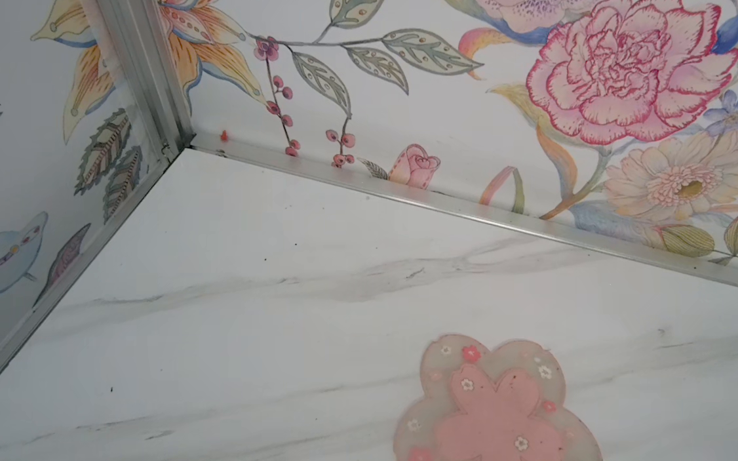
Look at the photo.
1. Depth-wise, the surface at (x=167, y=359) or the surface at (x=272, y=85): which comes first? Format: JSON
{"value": "surface at (x=167, y=359)"}
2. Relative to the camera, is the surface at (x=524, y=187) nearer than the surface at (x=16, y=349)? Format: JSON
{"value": false}
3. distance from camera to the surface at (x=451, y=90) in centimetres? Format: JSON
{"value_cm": 41.8}
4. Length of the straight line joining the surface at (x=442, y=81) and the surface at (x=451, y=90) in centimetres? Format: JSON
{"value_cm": 1.1}
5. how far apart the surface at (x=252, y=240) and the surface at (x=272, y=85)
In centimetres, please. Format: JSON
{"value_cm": 15.6}
